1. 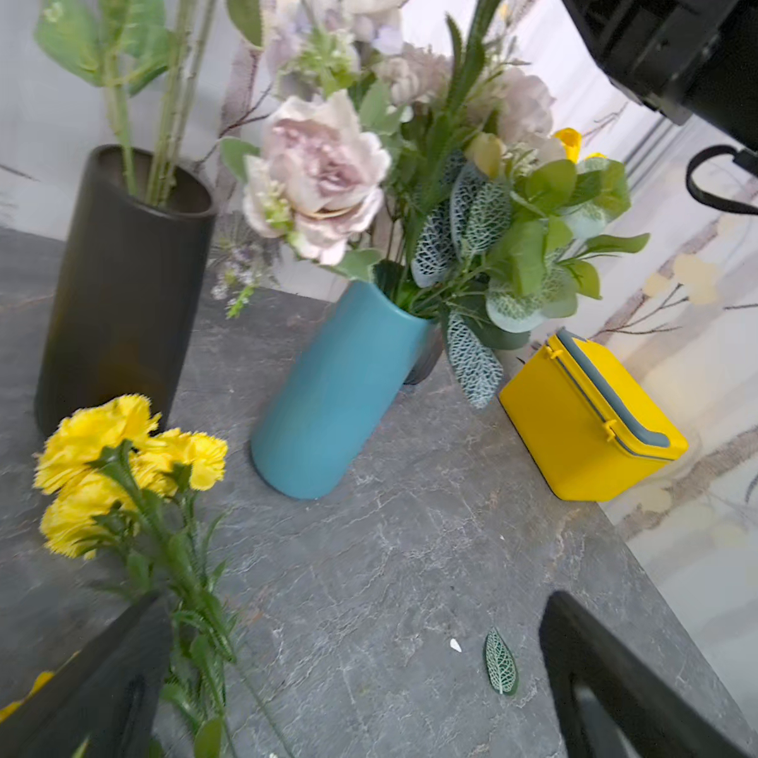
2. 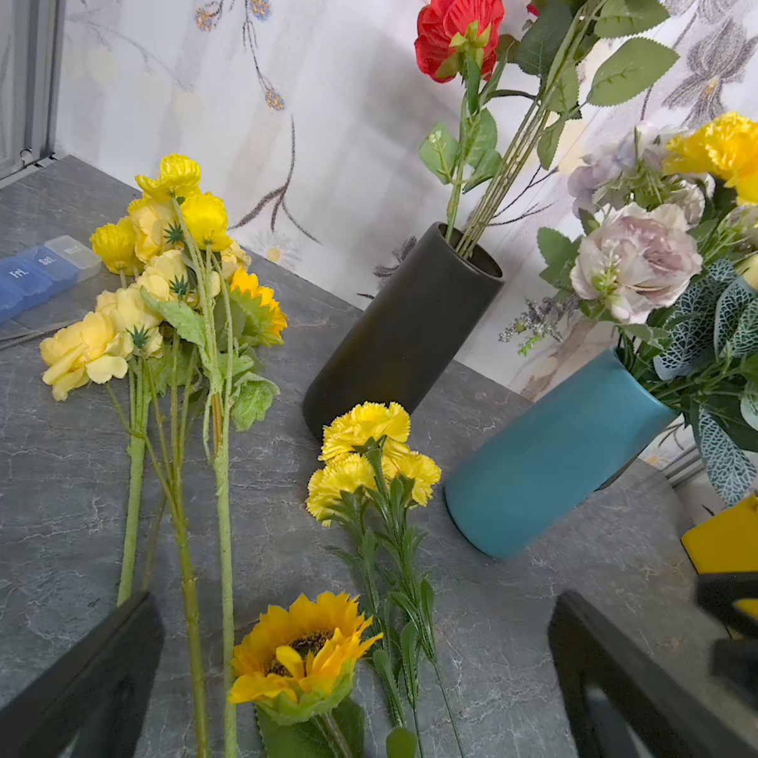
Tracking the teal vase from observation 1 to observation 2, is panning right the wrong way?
No

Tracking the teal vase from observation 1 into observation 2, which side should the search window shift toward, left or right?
Right

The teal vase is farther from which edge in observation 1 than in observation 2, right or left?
Right

